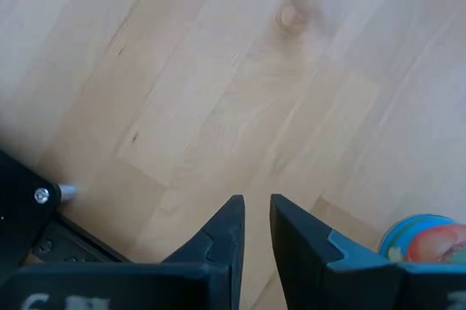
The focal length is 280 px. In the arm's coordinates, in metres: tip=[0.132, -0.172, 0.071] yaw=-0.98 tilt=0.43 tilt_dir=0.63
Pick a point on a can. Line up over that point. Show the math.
Can: pixel (427, 238)
Spot straight below the gripper: (244, 194)
Offset right in the image ~ 0.101 m
Offset up in the image ~ -0.023 m
Image right, in the arm's axes = (cos(yaw), sin(yaw)) = (cos(-0.98), sin(-0.98)) = (0.557, -0.830)
Image up, in the arm's axes = (-sin(yaw), cos(yaw)) = (0.830, 0.557)
Move = offset right * image right + offset up * image up = 0.101 * (0.557, -0.830) + (-0.023) * (0.830, 0.557) = (0.037, -0.097) m
Target = tip + move = (0.132, -0.172) + (0.037, -0.097) = (0.169, -0.269) m
Distance to move = sqrt(0.037**2 + (-0.097)**2) = 0.104 m
Lined up before the move (within 0.02 m)? 0.104 >= 0.02, so no
